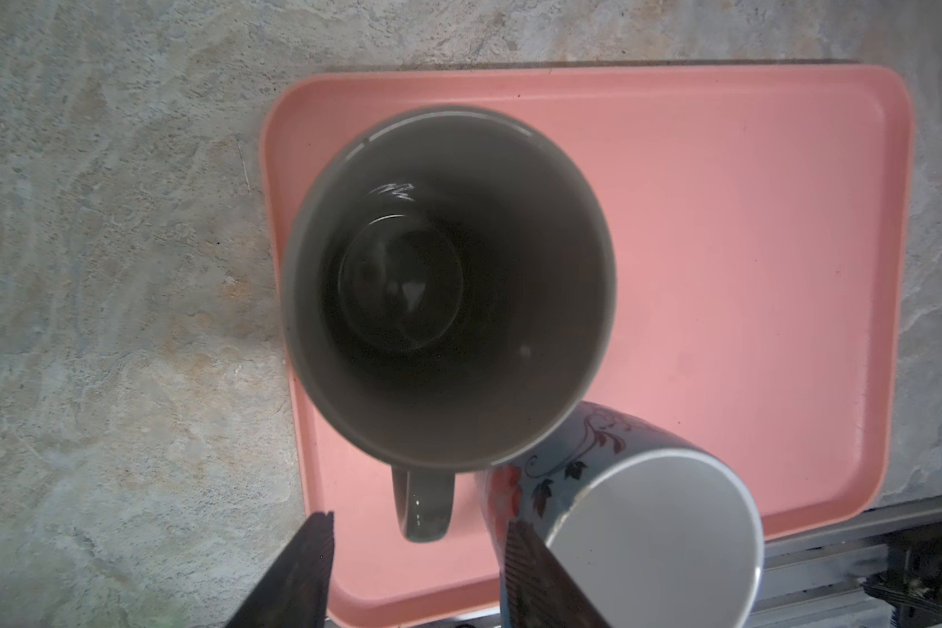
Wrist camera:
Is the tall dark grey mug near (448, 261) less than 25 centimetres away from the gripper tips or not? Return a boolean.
True
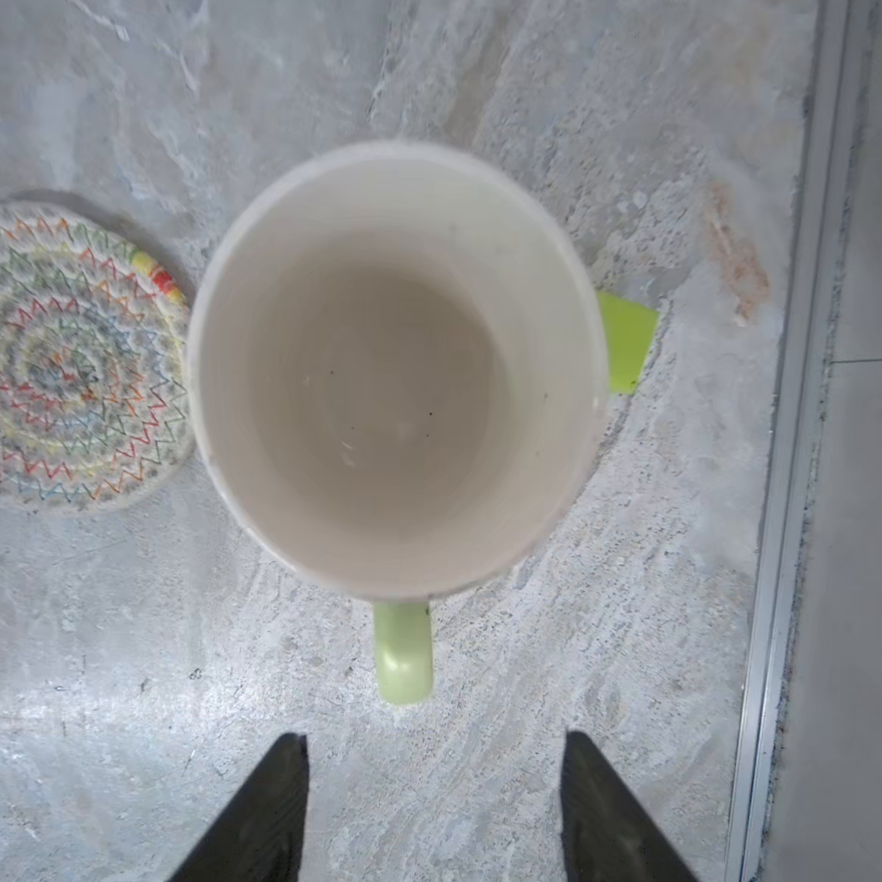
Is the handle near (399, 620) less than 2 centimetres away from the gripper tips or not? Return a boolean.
False
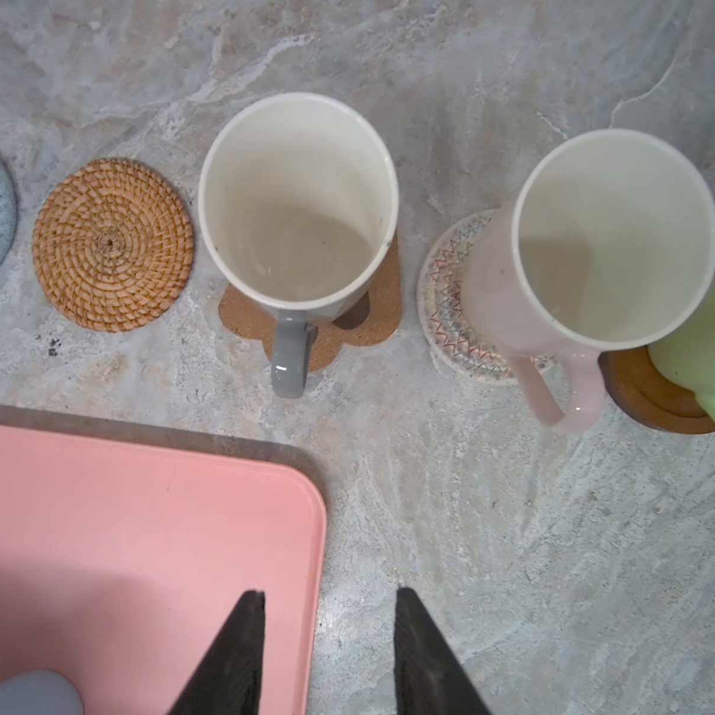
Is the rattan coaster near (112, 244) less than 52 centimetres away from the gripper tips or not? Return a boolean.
True
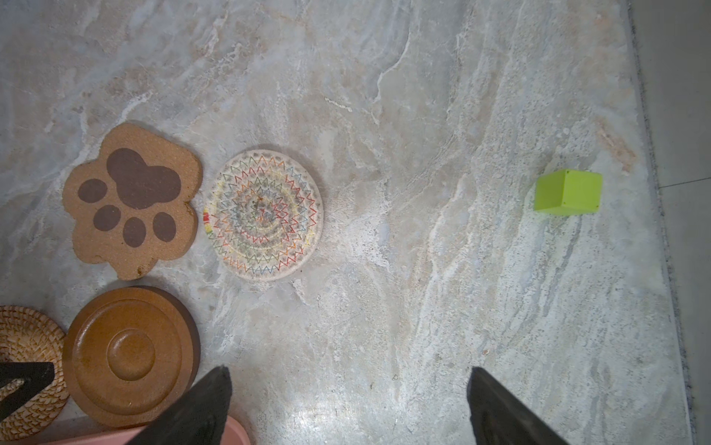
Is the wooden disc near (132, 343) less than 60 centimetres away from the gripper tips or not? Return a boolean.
True
